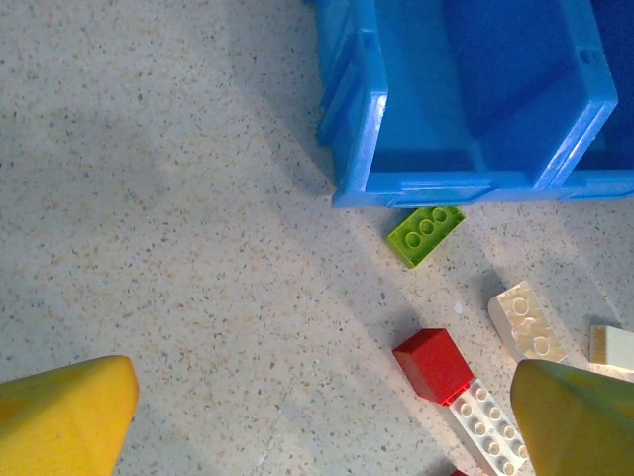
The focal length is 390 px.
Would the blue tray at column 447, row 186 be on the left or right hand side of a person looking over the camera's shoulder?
Right
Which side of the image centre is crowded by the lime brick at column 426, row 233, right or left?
Right
